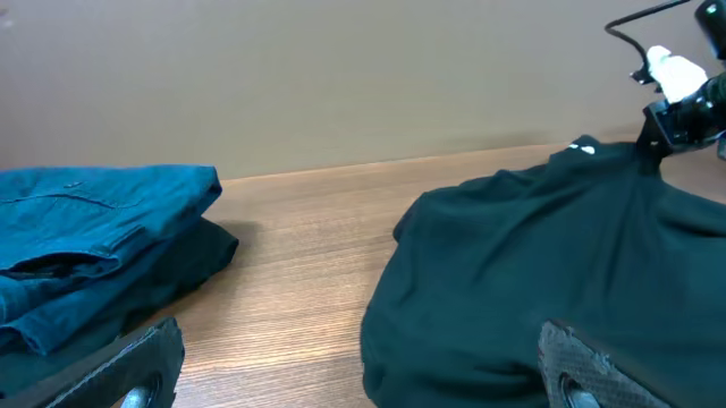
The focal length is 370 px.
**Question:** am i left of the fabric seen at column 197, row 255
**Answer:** No

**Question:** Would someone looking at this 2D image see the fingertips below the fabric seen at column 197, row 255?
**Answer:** Yes.

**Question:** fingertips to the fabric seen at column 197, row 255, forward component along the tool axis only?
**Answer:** 22.8 centimetres along the approach axis.

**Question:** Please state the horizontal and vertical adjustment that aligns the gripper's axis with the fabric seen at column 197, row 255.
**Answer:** Shift 16.1 centimetres to the left and 13.0 centimetres down.

